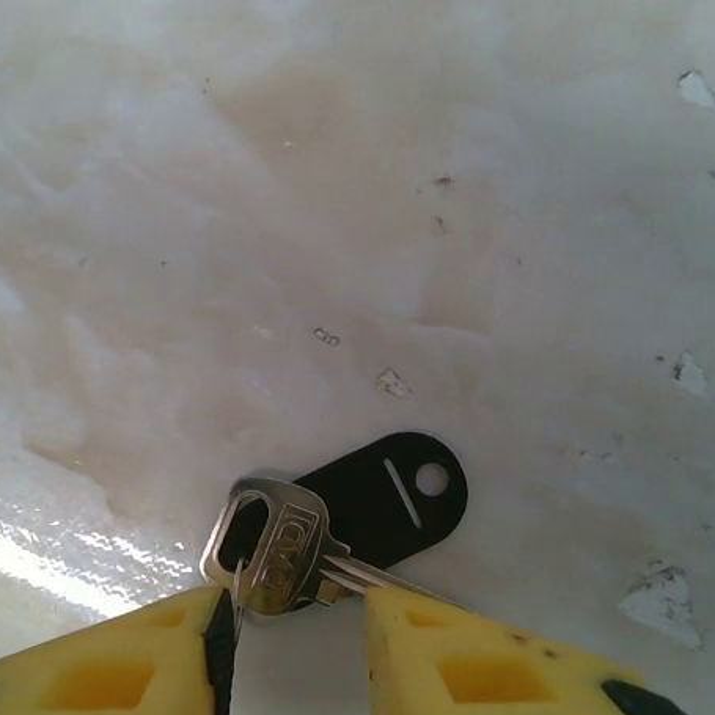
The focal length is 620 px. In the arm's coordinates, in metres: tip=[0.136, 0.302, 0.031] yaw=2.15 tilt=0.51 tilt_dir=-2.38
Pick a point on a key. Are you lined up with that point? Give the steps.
Key: pixel (297, 564)
Spot straight below the gripper: (306, 582)
Offset right in the image ~ -0.001 m
Offset up in the image ~ 0.003 m
Image right, in the arm's axes = (cos(yaw), sin(yaw)) = (cos(2.15), sin(2.15)) = (-0.547, 0.837)
Image up, in the arm's axes = (-sin(yaw), cos(yaw)) = (-0.837, -0.547)
Move = offset right * image right + offset up * image up = -0.001 * (-0.547, 0.837) + 0.003 * (-0.837, -0.547) = (-0.002, -0.002) m
Target = tip + move = (0.136, 0.302) + (-0.002, -0.002) = (0.134, 0.300) m
Distance to move = sqrt((-0.002)**2 + (-0.002)**2) = 0.003 m
Lined up (within 0.02 m)? 0.003 < 0.02, so yes
